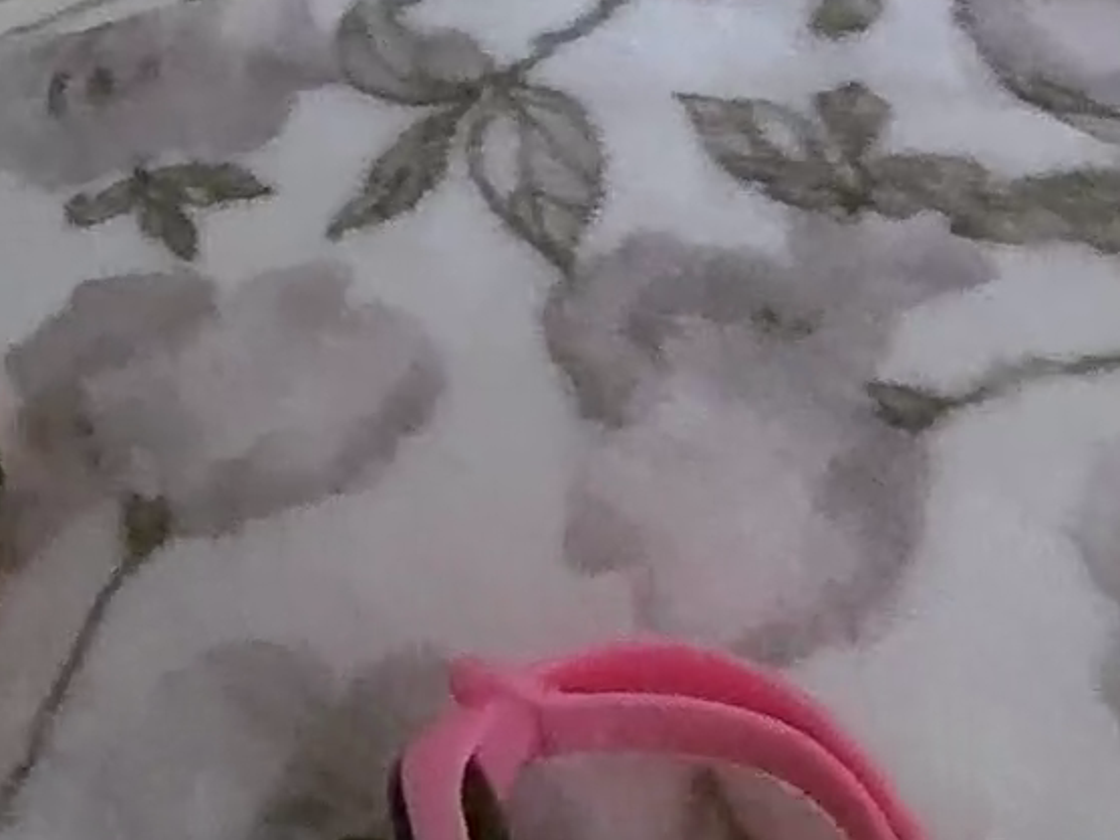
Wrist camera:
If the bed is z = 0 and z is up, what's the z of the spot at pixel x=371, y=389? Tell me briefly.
Measured up from the bed, the spot at pixel x=371, y=389 is at 0.000 m.
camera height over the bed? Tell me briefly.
The lens's height over the bed is 0.139 m.
